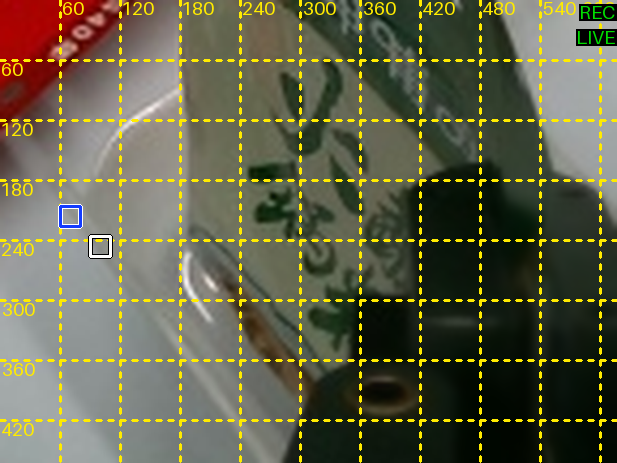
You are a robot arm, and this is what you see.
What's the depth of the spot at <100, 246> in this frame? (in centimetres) 25.8
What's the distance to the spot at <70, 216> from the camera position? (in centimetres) 26.5
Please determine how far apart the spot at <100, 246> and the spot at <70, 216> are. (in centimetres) 1.5
